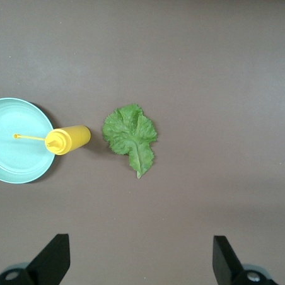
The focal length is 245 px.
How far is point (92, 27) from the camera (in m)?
0.54
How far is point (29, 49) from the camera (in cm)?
54.7
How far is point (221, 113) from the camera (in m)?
0.56
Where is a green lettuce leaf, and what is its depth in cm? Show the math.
Location: (131, 134)
Opposite edges: (111, 113), (153, 159)
Size in the image = sqrt((153 - 111)^2 + (159 - 113)^2) = 62 px
Actual size ≈ 14.4 cm
Distance = focal length * actual size / size in the image = 245 * 14.4 / 62 = 56.9 cm
